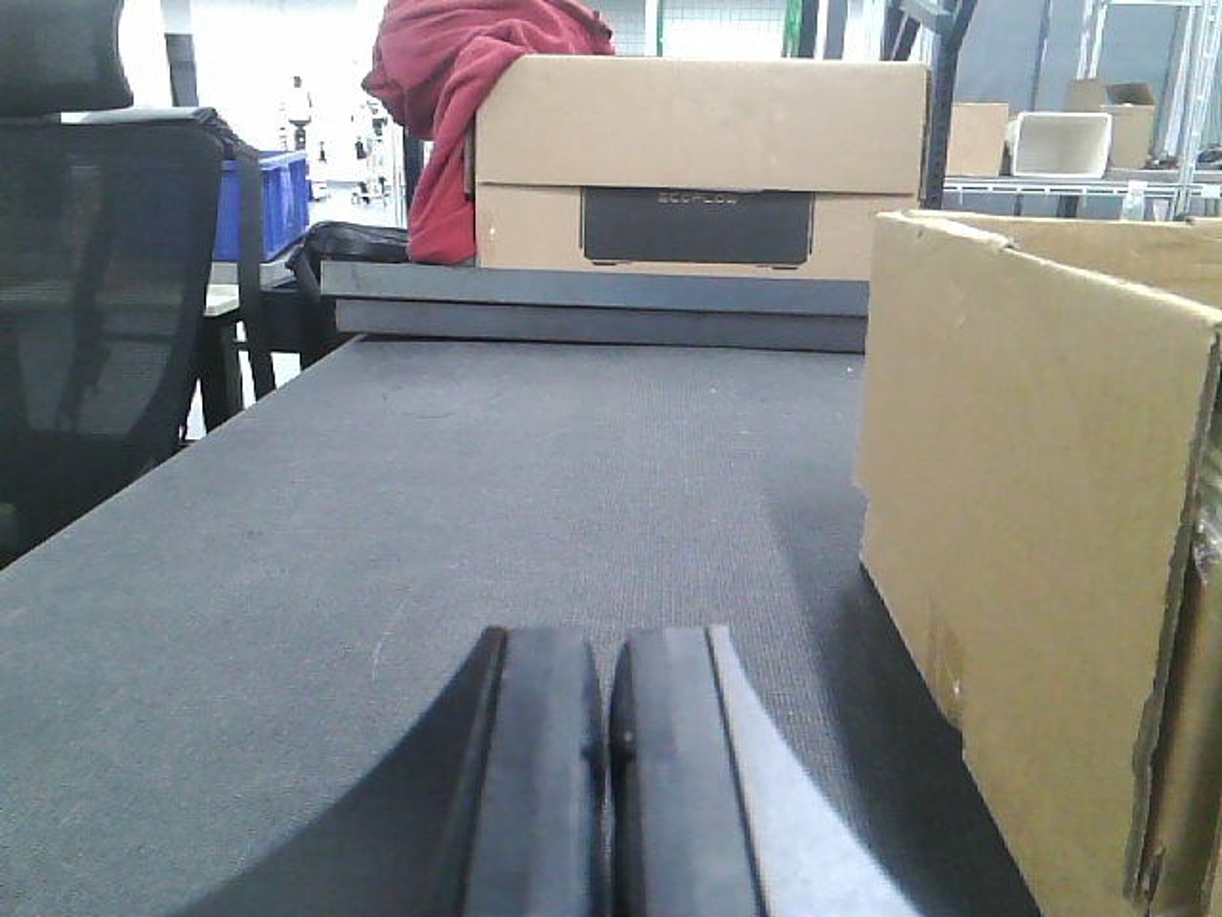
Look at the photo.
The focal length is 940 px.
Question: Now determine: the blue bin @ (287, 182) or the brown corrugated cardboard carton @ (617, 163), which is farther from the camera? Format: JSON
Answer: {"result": "blue bin"}

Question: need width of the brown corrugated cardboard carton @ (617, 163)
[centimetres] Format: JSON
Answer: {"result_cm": 20.6}

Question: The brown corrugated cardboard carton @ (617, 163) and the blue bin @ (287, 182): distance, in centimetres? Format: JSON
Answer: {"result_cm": 82.7}

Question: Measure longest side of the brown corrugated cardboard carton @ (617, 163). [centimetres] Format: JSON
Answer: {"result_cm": 44.9}

